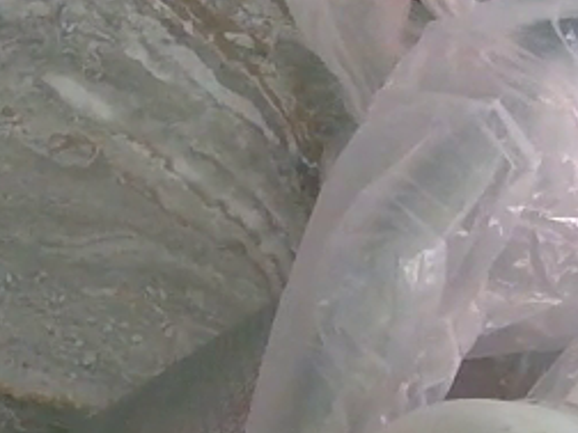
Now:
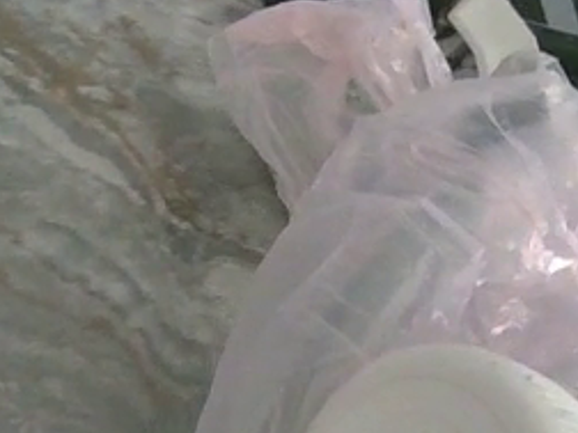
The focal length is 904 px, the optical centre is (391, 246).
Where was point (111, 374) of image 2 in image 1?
[245, 292]
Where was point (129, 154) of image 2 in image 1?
[267, 97]
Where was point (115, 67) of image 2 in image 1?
[258, 17]
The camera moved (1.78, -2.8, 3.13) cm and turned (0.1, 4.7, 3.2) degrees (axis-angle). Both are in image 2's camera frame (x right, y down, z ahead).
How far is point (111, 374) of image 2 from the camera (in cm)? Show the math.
Same point in image 1: (245, 292)
Lens distortion: small
Corrected for the turn = (245, 292) rotated by (-0.1, -4.7, -3.2) degrees = (171, 305)
Shift in y = 305 - 374 = -69 px
Pixels from centre = 305 - 246 = 59 px
Depth = (focal length * move down - pixels from centre * move ahead) / shift = (904 * (-2.8) - 59 * 3.13) / (-69) = (-2531.2 - 184.67) / (-69) = -2715.87 / (-69) = 39.4 cm
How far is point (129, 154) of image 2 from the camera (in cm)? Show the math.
Same point in image 1: (267, 97)
Lens distortion: small
Corrected for the turn = (267, 97) rotated by (-0.1, -4.7, -3.2) degrees = (182, 106)
Shift in x = 182 - 129 = 53 px
Pixels from centre = 182 - 391 = -209 px
Depth = (focal length * move right - pixels from centre * move ahead) / shift = (904 * 1.78 - (-209) * 3.13) / 53 = (1609.12 - (-654.17)) / 53 = 2263.29 / 53 = 42.7 cm
